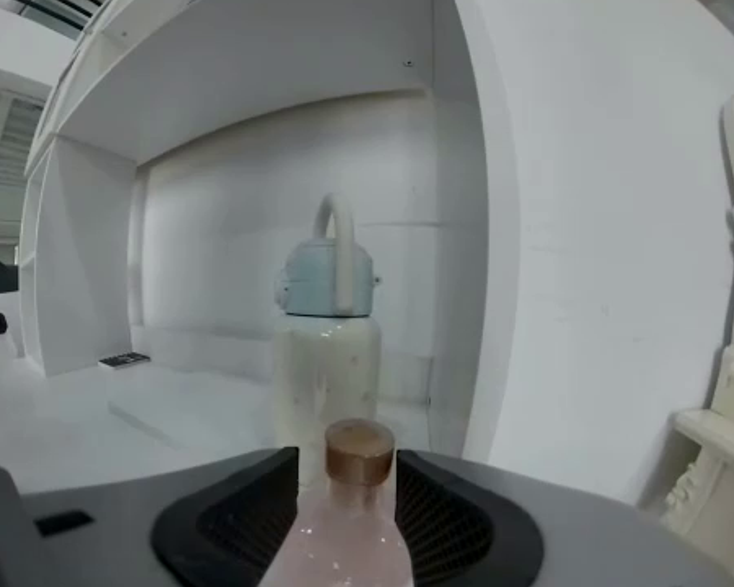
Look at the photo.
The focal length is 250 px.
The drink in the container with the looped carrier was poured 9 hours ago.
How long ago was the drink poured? 9 hours ago
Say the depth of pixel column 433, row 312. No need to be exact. 365 millimeters.
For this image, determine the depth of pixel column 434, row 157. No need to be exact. 370 millimeters.
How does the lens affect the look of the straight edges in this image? The wide-angle lens makes many of them look curved.
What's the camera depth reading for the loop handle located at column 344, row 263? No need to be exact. 157 millimeters.
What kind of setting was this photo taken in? Indoors, at a white shelving unit
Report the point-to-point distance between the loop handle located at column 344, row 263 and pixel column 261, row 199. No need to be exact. 357 millimeters.
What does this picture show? A gripper with black ridged fingers is around a pinkish bottle with a brownish cap, in front of a larger white bottle with a pale blue lid in a white shelving unit.
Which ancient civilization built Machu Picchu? The Inca civilization built Machu Picchu.
